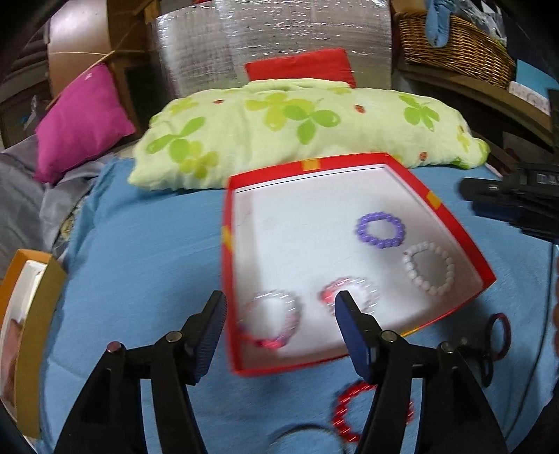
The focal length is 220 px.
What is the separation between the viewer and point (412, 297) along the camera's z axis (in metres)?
0.172

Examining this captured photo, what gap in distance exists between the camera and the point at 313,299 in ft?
0.616

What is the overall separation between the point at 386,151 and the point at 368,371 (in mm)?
353

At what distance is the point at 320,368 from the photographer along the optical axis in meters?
0.146

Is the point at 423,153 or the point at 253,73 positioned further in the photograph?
the point at 253,73

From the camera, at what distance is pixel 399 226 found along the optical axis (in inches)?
8.83

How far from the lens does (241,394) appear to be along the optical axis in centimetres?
13.6

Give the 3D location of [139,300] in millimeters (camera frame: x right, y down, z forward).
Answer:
(-165, 71, 207)

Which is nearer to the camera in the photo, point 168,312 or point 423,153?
point 168,312

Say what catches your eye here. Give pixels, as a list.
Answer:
- red bracelet (372, 412)
- box (465, 241)

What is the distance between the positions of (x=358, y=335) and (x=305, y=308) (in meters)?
0.105

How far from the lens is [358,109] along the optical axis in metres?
0.292

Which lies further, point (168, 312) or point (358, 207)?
point (358, 207)

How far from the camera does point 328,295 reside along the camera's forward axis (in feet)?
0.614

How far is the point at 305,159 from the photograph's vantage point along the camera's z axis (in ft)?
1.061

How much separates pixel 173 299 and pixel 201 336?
6.11 inches

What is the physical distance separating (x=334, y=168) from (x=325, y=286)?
20.8 cm

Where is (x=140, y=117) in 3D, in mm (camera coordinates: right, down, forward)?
(-558, -492, 622)
